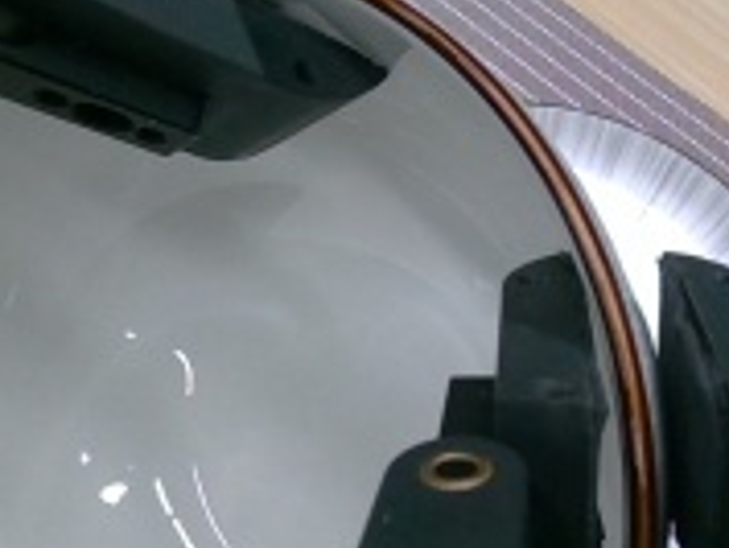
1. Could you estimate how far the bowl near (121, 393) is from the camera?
About 5.8 inches from the camera.
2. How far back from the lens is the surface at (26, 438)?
5.8 inches from the camera.
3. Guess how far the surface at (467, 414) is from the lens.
That's 2.9 inches.
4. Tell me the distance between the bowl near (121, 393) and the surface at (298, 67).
2.7 inches
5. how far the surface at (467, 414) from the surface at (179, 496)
Close to 3.0 inches.
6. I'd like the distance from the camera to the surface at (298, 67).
About 4.1 inches.
